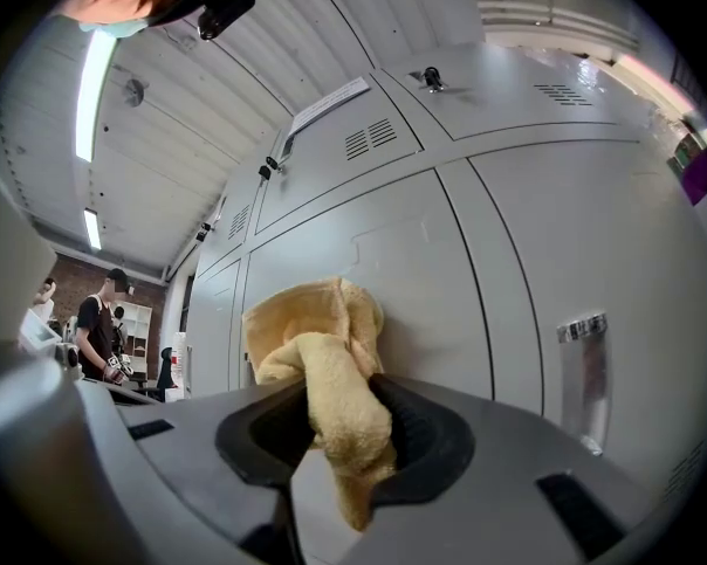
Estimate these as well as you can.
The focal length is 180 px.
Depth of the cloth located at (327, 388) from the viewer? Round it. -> approx. 3 inches
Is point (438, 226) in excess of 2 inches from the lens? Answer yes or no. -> yes
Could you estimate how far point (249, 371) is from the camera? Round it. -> approx. 7 inches
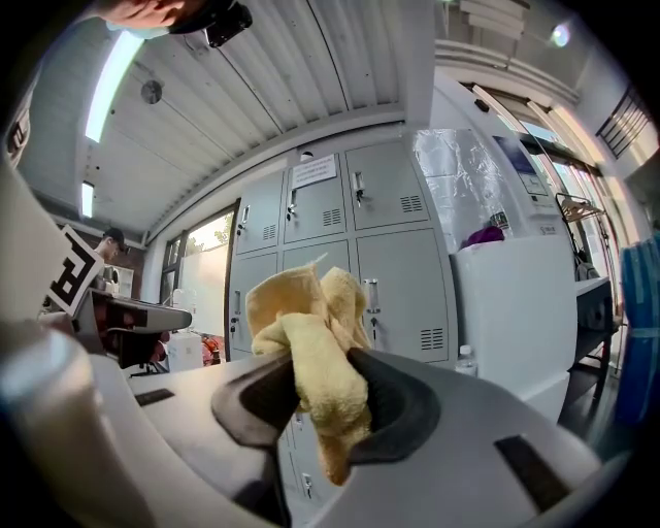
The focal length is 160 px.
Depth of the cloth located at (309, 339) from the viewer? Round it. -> approx. 3 inches
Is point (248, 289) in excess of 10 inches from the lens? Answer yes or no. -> yes
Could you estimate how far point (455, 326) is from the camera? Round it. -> approx. 15 inches
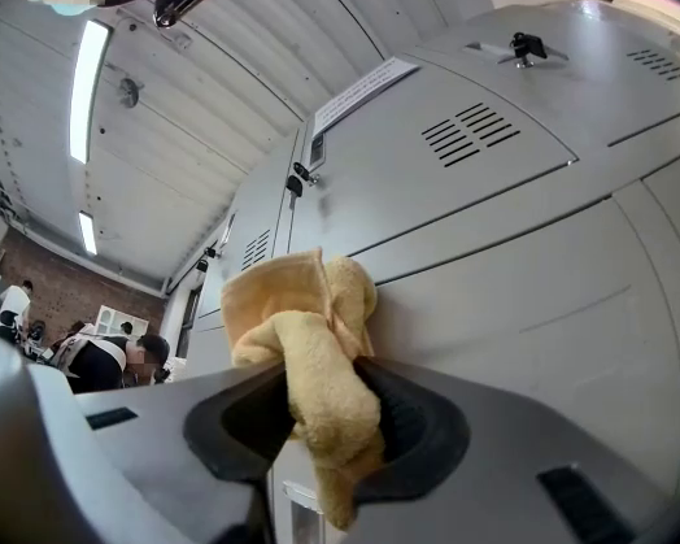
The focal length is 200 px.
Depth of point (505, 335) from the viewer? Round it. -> approx. 3 inches
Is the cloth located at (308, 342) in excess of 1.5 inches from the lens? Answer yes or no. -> yes
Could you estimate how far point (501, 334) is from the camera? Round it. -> approx. 3 inches
